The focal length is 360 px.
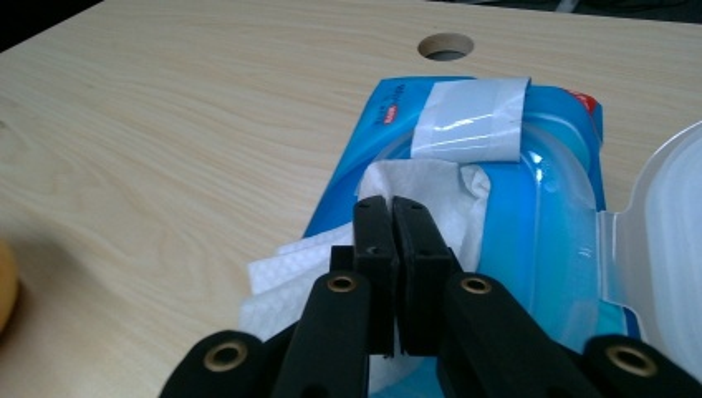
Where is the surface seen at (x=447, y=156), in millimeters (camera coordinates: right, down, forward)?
(34, -15, 125)

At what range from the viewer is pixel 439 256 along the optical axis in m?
0.073

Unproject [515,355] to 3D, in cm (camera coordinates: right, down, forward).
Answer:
(2.4, 2.2, 5.1)

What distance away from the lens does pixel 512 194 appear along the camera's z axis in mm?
120

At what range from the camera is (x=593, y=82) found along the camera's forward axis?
0.262 m

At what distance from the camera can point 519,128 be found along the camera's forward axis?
0.121m

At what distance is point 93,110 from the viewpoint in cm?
34.9

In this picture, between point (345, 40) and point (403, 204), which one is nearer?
point (403, 204)

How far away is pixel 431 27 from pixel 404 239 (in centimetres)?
32.7

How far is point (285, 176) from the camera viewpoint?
249 mm

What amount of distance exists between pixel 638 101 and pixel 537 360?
271mm

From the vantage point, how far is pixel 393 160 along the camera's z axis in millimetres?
119

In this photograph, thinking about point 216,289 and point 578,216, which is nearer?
point 578,216

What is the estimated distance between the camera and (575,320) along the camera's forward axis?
0.285 ft

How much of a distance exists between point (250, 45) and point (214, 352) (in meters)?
0.386

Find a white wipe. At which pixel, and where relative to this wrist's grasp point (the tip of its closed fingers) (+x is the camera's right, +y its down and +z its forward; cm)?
(431, 178), offset (1.7, -1.3, 0.3)

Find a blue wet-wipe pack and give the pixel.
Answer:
(547, 216)

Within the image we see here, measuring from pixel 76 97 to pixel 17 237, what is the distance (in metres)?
0.186
